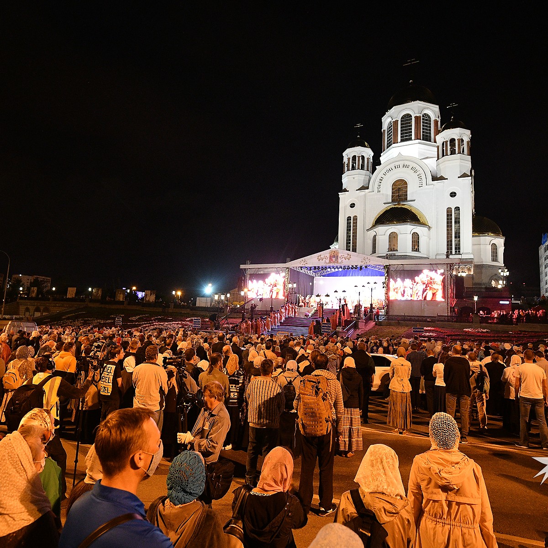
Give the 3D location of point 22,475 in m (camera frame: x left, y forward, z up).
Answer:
(1.27, 1.96, -1.01)

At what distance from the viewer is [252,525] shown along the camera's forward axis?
244 cm

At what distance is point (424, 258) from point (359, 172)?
1468 cm

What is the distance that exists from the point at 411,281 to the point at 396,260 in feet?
6.56

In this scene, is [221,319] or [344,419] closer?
[344,419]

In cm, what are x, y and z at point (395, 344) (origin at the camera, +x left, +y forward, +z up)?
(-512, 1638, -297)

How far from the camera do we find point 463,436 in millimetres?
7312

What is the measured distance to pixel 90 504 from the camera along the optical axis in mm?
1544

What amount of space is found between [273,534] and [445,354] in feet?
31.5

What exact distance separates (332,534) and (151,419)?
93 centimetres

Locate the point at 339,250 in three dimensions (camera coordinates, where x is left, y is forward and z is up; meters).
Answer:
(-5.31, 31.31, 1.89)

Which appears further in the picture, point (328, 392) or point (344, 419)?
point (344, 419)

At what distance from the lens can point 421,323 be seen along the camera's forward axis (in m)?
27.4

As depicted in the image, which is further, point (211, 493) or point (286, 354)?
point (286, 354)

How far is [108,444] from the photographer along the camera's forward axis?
1668mm

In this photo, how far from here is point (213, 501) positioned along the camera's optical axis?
455 cm

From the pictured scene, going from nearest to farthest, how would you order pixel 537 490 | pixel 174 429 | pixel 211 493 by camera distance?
pixel 211 493
pixel 537 490
pixel 174 429

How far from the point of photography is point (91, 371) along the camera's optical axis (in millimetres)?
7543

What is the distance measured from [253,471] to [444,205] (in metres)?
39.5

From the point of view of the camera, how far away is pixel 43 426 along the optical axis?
8.53ft

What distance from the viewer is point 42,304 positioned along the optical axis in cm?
4766

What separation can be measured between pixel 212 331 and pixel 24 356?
18208mm

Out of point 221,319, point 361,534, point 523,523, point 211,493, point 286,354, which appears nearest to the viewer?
point 361,534
